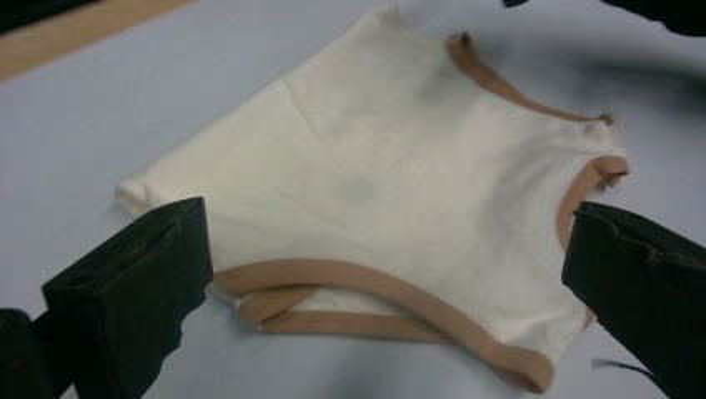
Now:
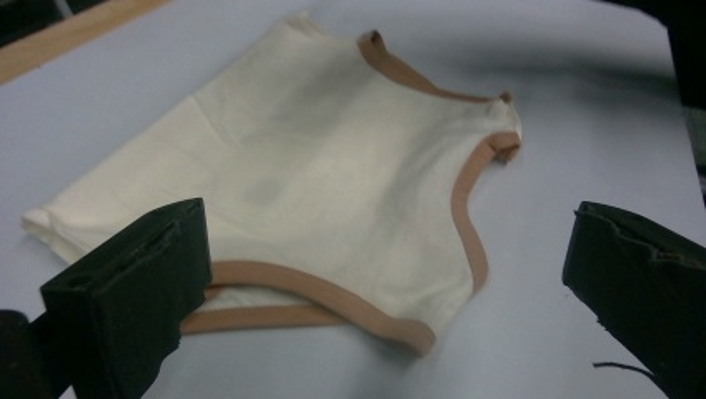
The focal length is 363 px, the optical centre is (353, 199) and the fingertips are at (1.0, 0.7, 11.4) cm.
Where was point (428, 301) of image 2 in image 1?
[543, 331]
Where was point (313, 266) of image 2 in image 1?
[416, 276]
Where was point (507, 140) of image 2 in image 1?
[615, 165]
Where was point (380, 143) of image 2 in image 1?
[474, 152]
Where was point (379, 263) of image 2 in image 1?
[486, 281]
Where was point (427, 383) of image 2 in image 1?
out of view
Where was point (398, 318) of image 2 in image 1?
[509, 345]
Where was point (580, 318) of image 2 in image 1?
out of view
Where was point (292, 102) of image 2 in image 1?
[381, 98]
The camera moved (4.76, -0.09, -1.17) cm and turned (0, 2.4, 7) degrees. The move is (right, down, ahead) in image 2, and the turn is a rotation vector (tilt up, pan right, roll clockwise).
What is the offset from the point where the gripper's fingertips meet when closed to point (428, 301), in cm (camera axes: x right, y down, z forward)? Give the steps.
Match in image 1: (543, 331)
Lens distortion: small
Without the rotation = (543, 331) rotated by (0, -2.4, -7) degrees = (538, 305)
Parallax in x = 538 - 428 = 110 px
Pixels from centre = 538 - 353 = 185 px
Depth = (focal length * move right - pixels from centre * move ahead) / parallax = (363 * 4.76 - 185 * (-1.17)) / 110 = (1727.88 - (-216.45)) / 110 = 1944.33 / 110 = 17.7 cm
Right of the camera = (x - centre x) * depth / focal length = (428 - 353) * 17.7 / 363 = 3.7 cm
Down from the camera = (y - centre y) * depth / focal length = (301 - 199) * 17.7 / 363 = 5.0 cm
From the fingertips = (right, down, depth) - fingertips = (3.7, 5.0, 17.7) - (1.0, 0.7, 11.4) = (2.7, 4.3, 6.3) cm
Between the fingers? no
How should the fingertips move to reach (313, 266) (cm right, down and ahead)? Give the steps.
Match in image 1: (416, 276)
Lens distortion: small
Without the rotation = (416, 276) rotated by (0, -2.4, -7) degrees = (409, 268)
Parallax in x = 409 - 313 = 96 px
Pixels from centre = 409 - 353 = 56 px
Depth = (focal length * move right - pixels from centre * move ahead) / parallax = (363 * 4.76 - 56 * (-1.17)) / 96 = (1727.88 - (-65.52)) / 96 = 1793.4 / 96 = 18.7 cm
Right of the camera = (x - centre x) * depth / focal length = (313 - 353) * 18.7 / 363 = -2.1 cm
Down from the camera = (y - centre y) * depth / focal length = (266 - 199) * 18.7 / 363 = 3.5 cm
From the fingertips = (right, down, depth) - fingertips = (-2.1, 3.5, 18.7) - (1.0, 0.7, 11.4) = (-3.1, 2.8, 7.3) cm
Between the fingers? no
